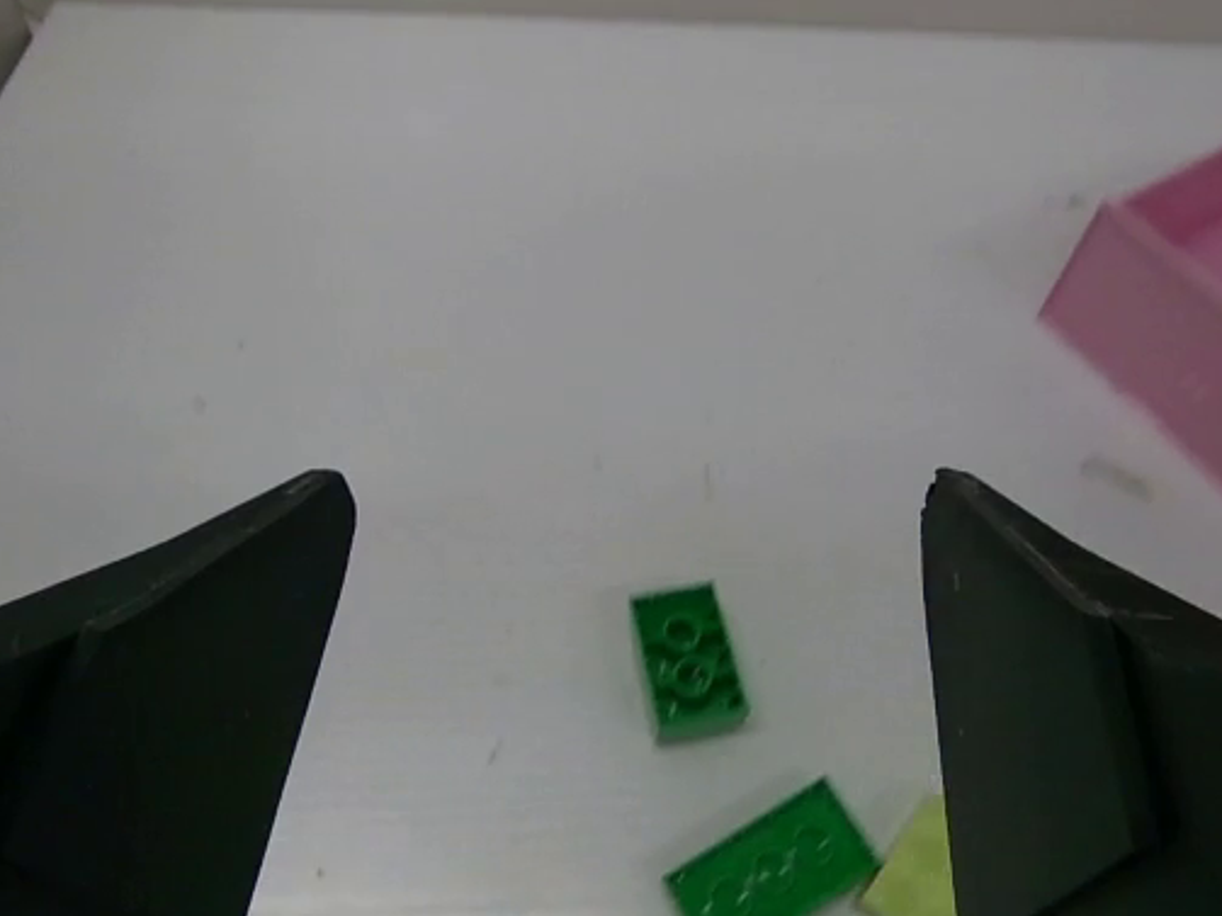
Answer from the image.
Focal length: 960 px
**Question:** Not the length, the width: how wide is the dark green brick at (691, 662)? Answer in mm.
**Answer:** 30 millimeters

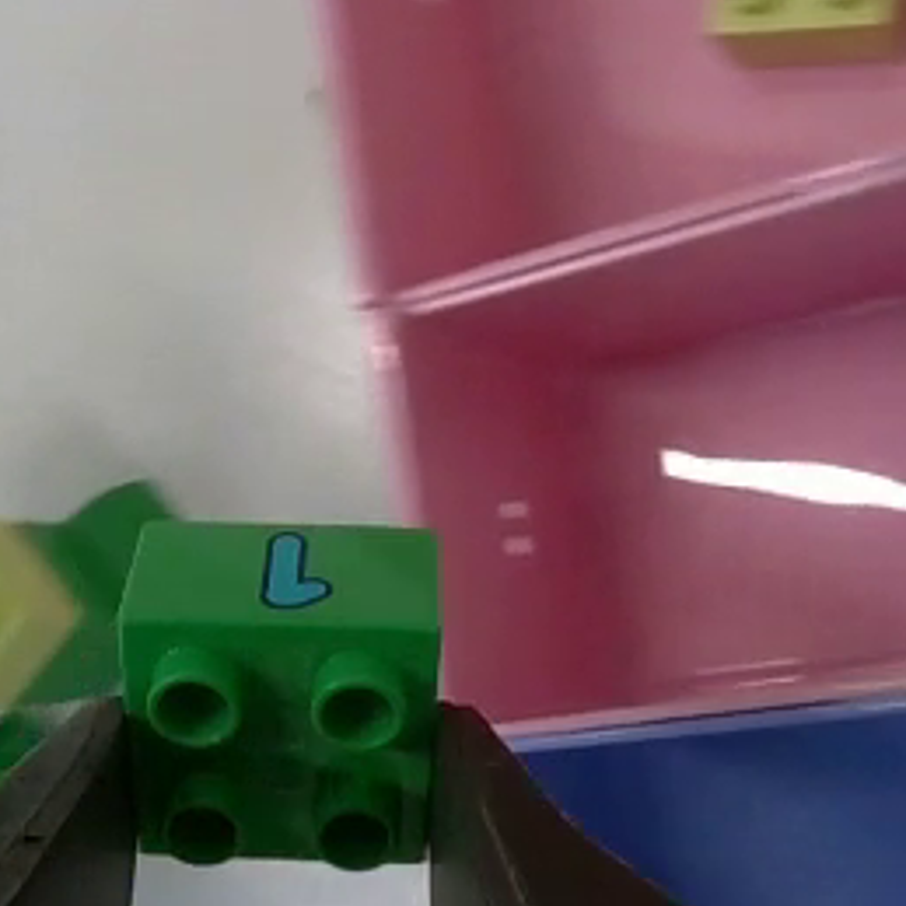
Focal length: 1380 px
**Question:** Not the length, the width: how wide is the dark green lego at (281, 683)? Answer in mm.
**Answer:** 30 millimeters

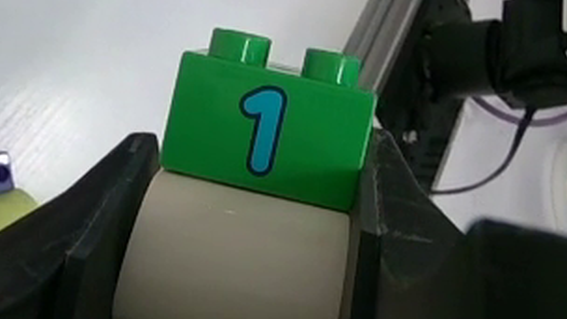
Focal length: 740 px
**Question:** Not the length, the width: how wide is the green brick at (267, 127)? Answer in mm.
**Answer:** 19 millimeters

